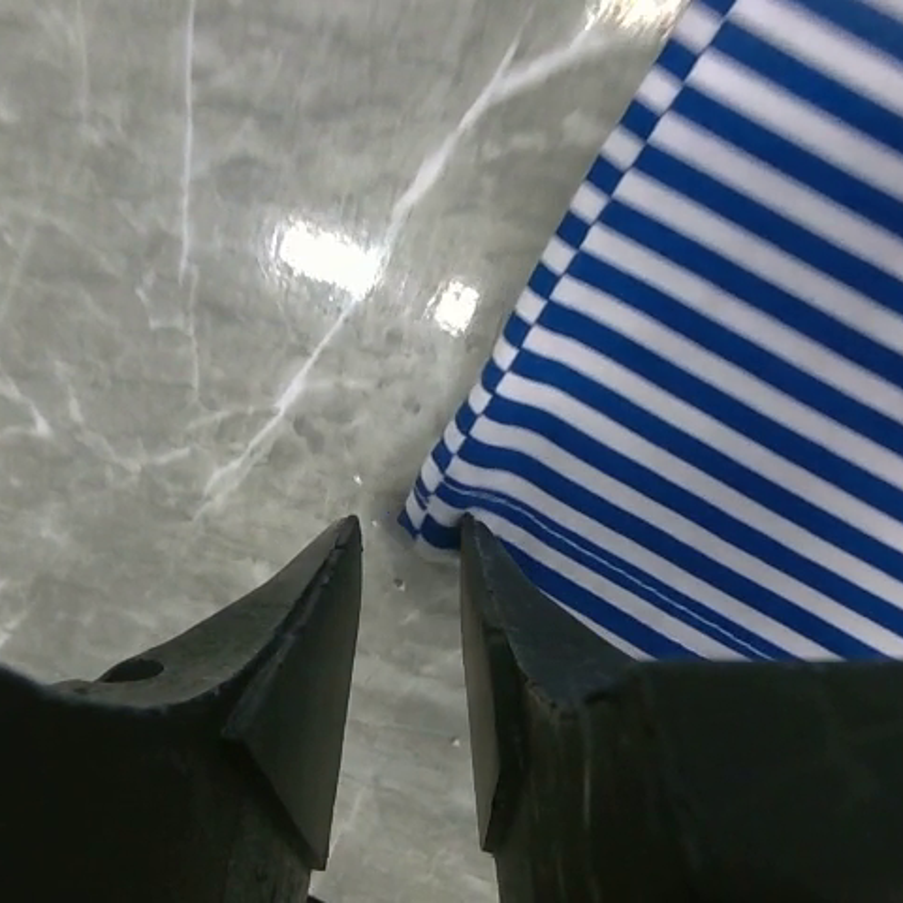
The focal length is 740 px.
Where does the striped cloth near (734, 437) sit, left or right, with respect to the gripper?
Right
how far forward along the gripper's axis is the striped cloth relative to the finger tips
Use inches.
0.2 inches
